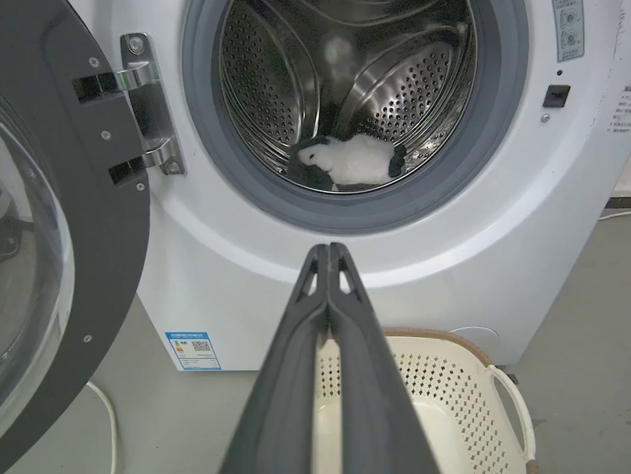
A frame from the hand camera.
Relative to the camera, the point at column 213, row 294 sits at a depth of 0.47 m.
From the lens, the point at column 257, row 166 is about 0.41 m away.
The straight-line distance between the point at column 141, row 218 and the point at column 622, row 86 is 0.49 m.
